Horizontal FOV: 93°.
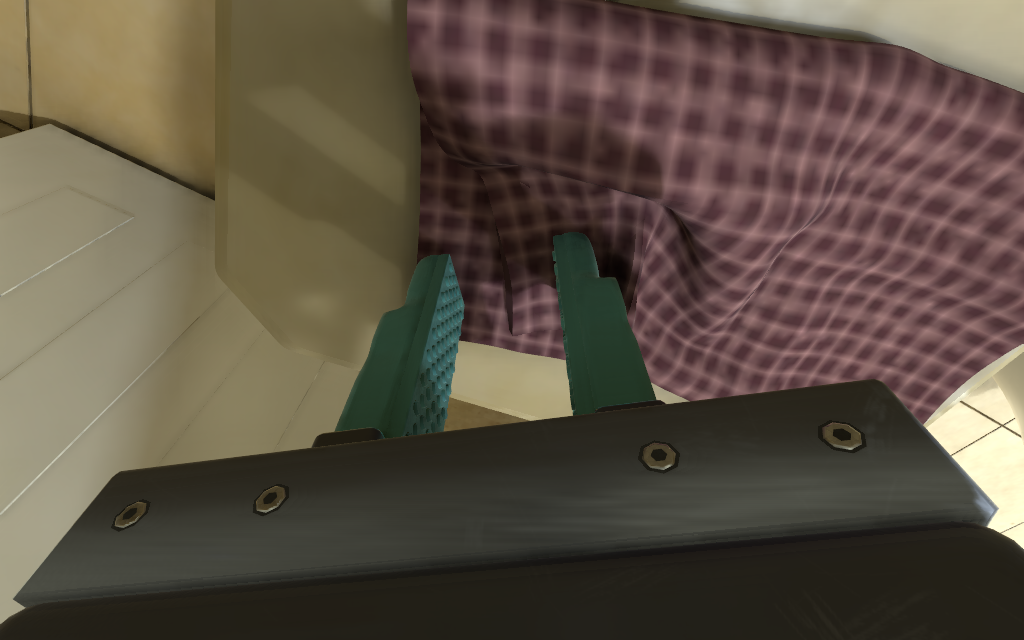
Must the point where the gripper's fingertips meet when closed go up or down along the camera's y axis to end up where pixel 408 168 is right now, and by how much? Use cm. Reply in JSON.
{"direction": "up", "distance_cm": 3.0}

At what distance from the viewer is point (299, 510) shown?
62mm

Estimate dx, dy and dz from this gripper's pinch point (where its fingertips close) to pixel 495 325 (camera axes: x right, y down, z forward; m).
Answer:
(-0.004, 0.017, 0.014)

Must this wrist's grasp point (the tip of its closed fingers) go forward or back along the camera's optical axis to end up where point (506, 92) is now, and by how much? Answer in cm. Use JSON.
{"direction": "back", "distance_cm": 5.1}

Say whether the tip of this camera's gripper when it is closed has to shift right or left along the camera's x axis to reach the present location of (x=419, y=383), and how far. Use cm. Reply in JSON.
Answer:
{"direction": "left", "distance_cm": 1.8}

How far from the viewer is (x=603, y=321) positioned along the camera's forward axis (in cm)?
10.4

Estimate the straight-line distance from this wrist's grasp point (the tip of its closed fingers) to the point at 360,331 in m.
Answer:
0.063

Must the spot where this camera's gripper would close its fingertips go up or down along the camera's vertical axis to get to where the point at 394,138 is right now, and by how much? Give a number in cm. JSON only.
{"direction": "up", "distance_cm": 3.7}

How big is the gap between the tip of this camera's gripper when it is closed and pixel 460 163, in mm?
38

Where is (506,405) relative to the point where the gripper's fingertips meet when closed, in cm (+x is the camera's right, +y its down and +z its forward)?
(-0.1, 5.0, 4.5)

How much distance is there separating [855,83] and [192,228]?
69.8 centimetres

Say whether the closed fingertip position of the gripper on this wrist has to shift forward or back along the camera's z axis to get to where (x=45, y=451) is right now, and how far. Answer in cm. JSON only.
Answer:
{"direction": "forward", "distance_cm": 21.5}

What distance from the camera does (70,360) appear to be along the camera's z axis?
423 millimetres

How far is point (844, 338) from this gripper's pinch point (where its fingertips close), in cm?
11.2

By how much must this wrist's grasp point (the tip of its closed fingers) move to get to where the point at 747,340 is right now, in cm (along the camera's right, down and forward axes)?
(7.8, 2.2, 0.6)

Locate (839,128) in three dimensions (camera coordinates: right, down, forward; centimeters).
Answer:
(7.4, -4.3, 11.0)

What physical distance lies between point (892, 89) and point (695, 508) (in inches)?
4.48

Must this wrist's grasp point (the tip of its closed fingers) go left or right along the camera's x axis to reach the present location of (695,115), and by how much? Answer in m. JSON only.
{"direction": "right", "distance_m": 0.040}

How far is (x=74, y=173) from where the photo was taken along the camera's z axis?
0.580 metres

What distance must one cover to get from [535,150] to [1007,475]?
1.310 meters
